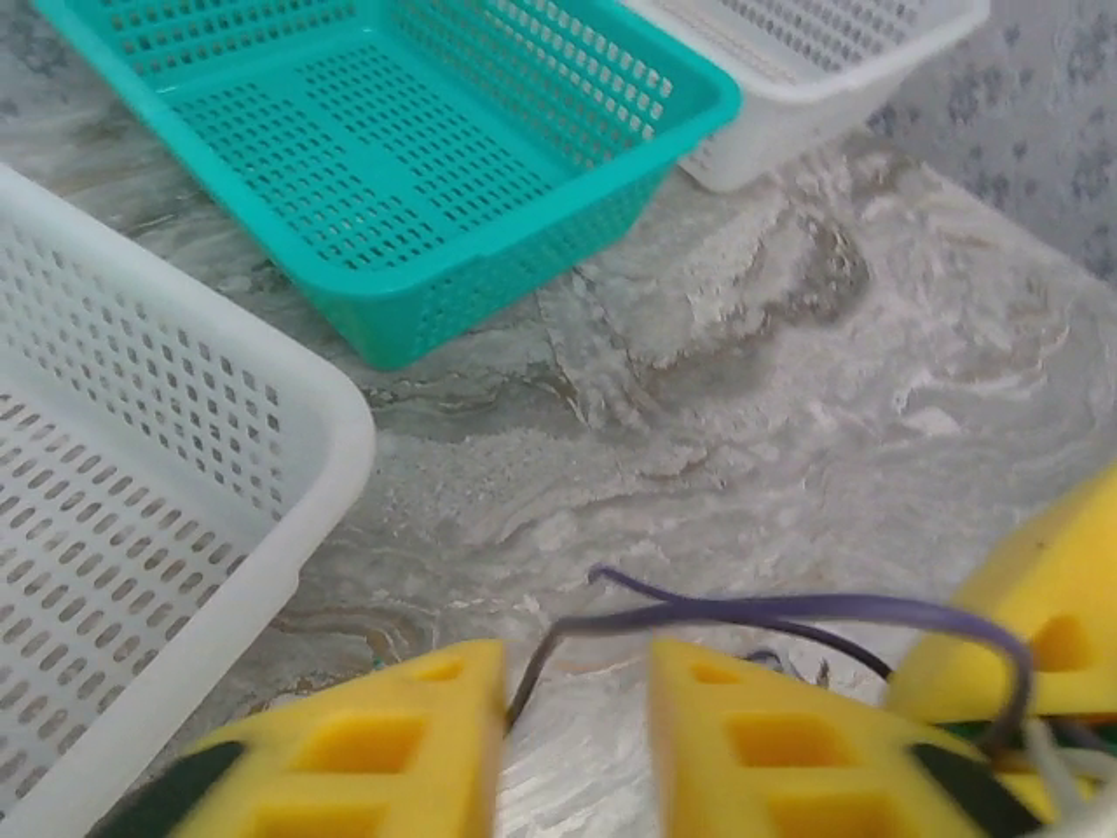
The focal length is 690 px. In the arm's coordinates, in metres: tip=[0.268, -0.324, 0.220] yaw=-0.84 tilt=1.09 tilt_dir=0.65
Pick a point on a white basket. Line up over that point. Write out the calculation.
White basket: pixel (184, 453)
Where the gripper would land: (495, 829)
Offset right in the picture ≈ -0.145 m
Offset up in the picture ≈ 0.134 m
Picture right, in the arm's axes = (cos(yaw), sin(yaw)) = (cos(-0.84), sin(-0.84)) = (0.667, -0.745)
Picture up, in the arm's axes = (-sin(yaw), cos(yaw)) = (0.745, 0.667)
Move = offset right × picture right + offset up × picture up = -0.145 × (0.667, -0.745) + 0.134 × (0.745, 0.667) = (0.003, 0.197) m
Target = tip + move = (0.268, -0.324) + (0.003, 0.197) = (0.271, -0.127) m
Distance to move = √(0.003² + 0.197²) = 0.197 m
Lined up already (within 0.02 m)? 0.197 ≥ 0.02, so no
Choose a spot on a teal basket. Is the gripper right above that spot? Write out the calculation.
Teal basket: pixel (424, 157)
Where the gripper would land: (495, 829)
Offset right in the picture ≈ -0.074 m
Offset up in the picture ≈ 0.380 m
Picture right, in the arm's axes = (cos(yaw), sin(yaw)) = (cos(-0.84), sin(-0.84)) = (0.667, -0.745)
Picture up, in the arm's axes = (-sin(yaw), cos(yaw)) = (0.745, 0.667)
Move = offset right × picture right + offset up × picture up = -0.074 × (0.667, -0.745) + 0.380 × (0.745, 0.667) = (0.234, 0.309) m
Target = tip + move = (0.268, -0.324) + (0.234, 0.309) = (0.502, -0.015) m
Distance to move = √(0.234² + 0.309²) = 0.388 m
Lined up (within 0.02 m)? 0.388 ≥ 0.02, so no
